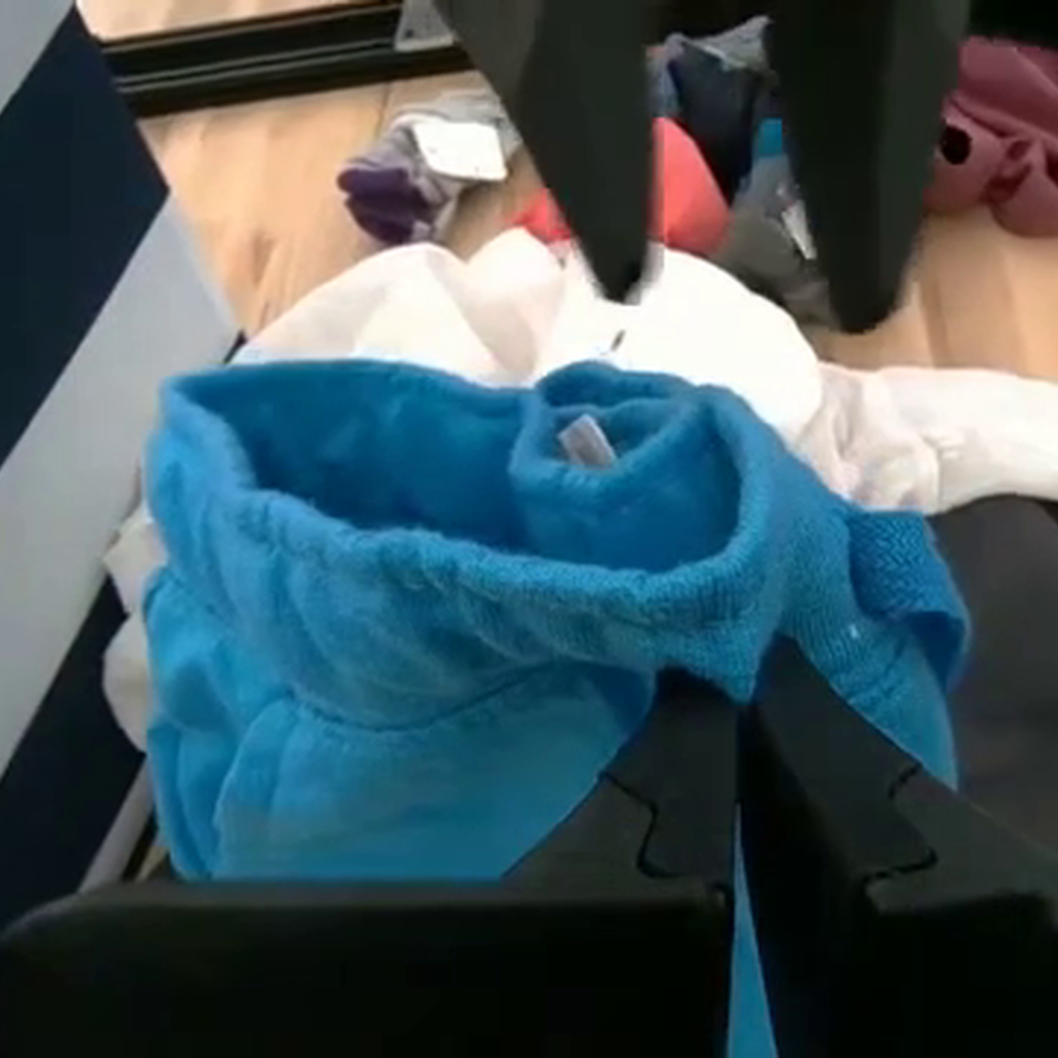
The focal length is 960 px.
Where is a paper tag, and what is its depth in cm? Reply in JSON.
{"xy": [459, 148], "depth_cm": 54.4}
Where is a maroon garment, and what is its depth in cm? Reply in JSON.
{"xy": [1035, 148], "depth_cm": 47.6}
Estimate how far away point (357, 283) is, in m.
0.386
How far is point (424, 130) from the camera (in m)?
0.539
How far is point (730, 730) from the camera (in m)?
0.083
